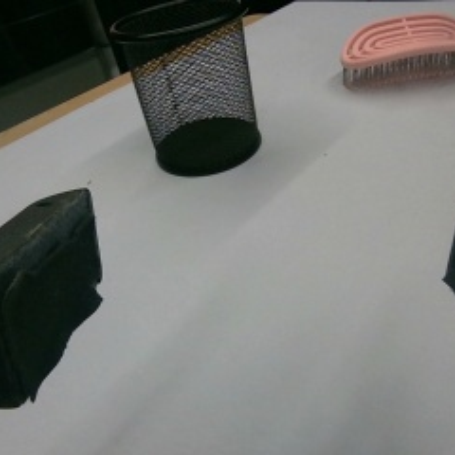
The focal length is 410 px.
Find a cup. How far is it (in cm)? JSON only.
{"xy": [177, 38], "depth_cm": 23.3}
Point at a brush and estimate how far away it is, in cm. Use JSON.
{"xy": [421, 46], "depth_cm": 35.0}
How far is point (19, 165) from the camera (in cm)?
35.8
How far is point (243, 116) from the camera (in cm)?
28.7
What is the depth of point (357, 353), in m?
0.171
